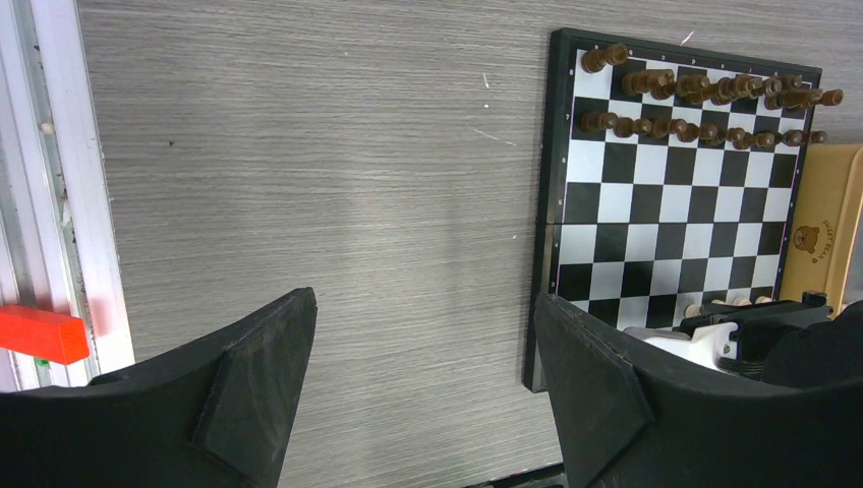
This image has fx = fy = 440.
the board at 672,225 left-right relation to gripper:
right
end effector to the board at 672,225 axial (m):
0.173
